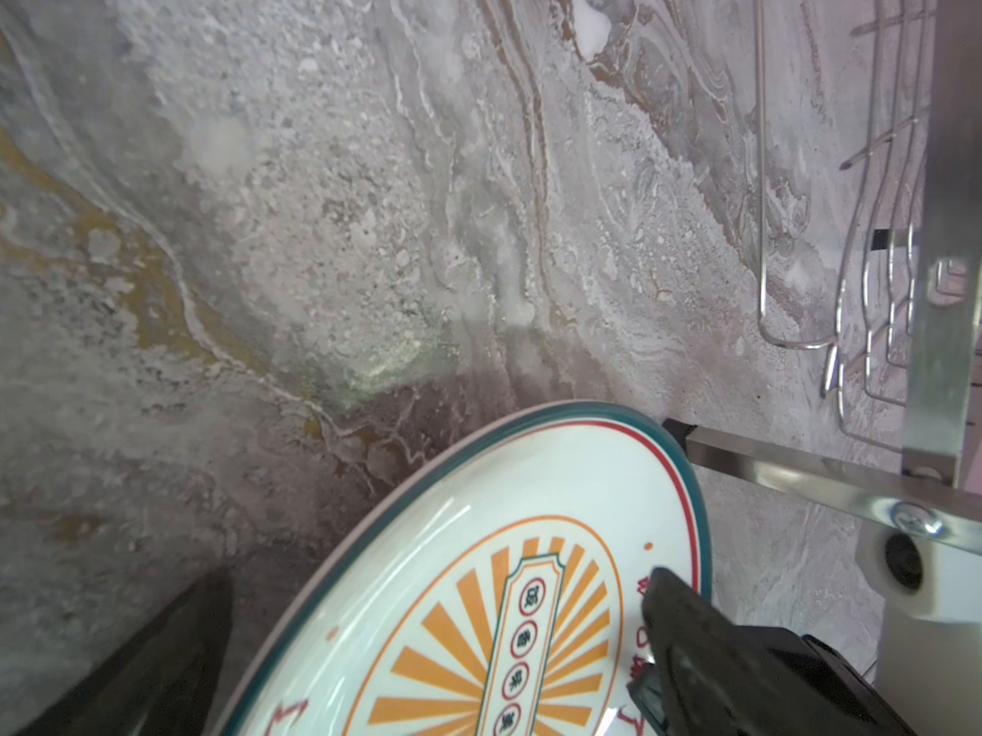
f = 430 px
Depth aside, aligning with the cream plate at (465, 621) needs a move of 0.8 cm to the right and 3.6 cm down.
Horizontally, the screw at (912, 518) is offset from the gripper to the right.
The remaining forward travel before the fingers are even with the screw at (912, 518) is 3.0 cm.
The cream plate at (465, 621) lies ahead of the gripper tips, along the gripper axis, by 1.6 cm.
